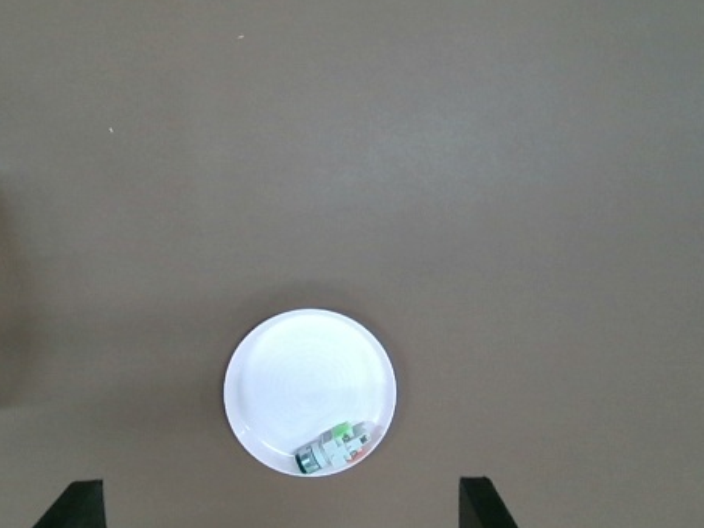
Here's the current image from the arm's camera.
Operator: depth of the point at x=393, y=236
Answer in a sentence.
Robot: Its depth is about 65.0cm.
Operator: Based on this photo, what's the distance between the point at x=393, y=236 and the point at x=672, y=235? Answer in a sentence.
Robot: It's about 30.4cm.
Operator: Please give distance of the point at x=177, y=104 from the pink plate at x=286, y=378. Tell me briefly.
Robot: Just about 31.4cm.
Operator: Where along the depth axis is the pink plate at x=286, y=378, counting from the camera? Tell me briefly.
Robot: Approximately 65.3cm.
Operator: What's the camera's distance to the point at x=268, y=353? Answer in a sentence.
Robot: That's 64.8cm.
